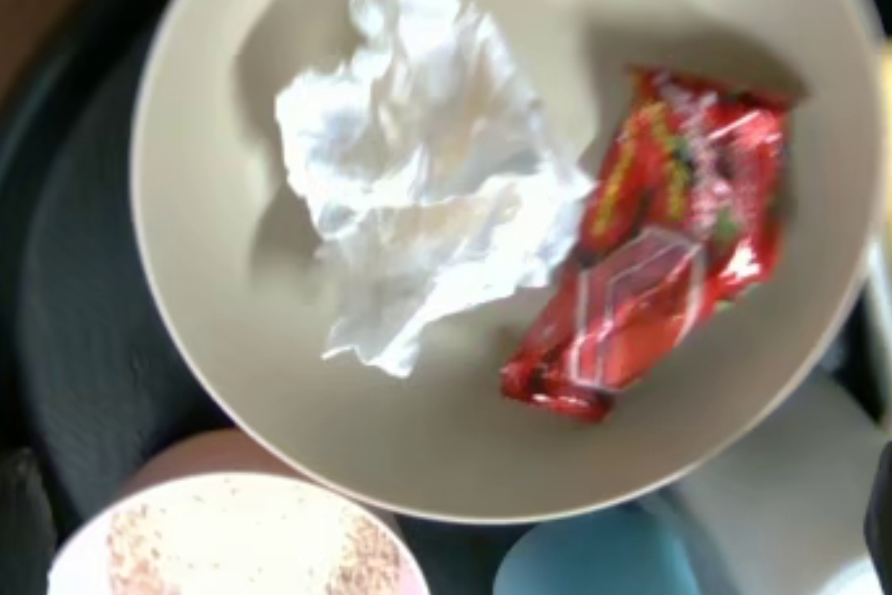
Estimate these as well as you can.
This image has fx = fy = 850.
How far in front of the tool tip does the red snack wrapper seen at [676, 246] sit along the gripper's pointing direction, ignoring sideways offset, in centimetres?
15.1
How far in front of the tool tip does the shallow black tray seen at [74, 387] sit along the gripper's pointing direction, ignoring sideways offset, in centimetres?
15.3
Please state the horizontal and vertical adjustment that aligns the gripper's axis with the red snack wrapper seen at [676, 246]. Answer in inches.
2.5 to the right, 2.1 down
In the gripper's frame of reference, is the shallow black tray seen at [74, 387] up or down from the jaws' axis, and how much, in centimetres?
11.0 down
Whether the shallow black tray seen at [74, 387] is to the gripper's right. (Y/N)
N.
